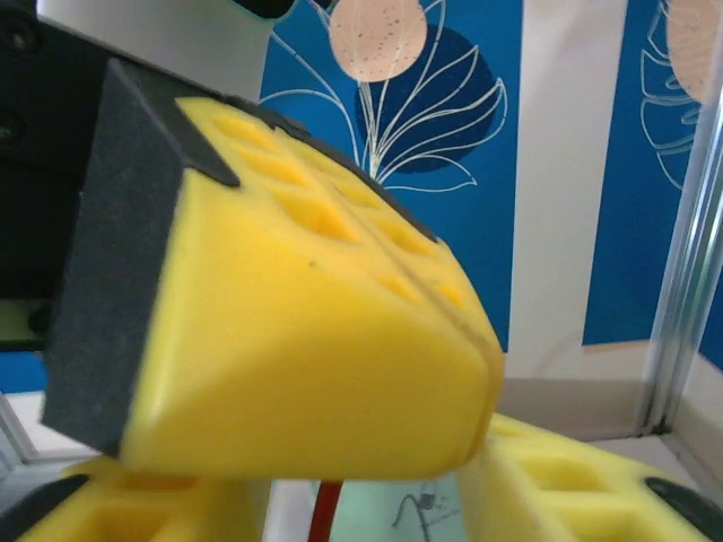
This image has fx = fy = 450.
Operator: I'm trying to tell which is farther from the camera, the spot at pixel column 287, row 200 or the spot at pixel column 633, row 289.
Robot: Of the spot at pixel column 287, row 200 and the spot at pixel column 633, row 289, the more remote from the camera is the spot at pixel column 633, row 289.
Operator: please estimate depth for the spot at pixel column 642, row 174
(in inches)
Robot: The camera's distance to the spot at pixel column 642, row 174 comes out to 21.1 inches.
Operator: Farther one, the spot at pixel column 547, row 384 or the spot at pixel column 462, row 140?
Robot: For the spot at pixel column 547, row 384 versus the spot at pixel column 462, row 140, the deeper object is the spot at pixel column 547, row 384.
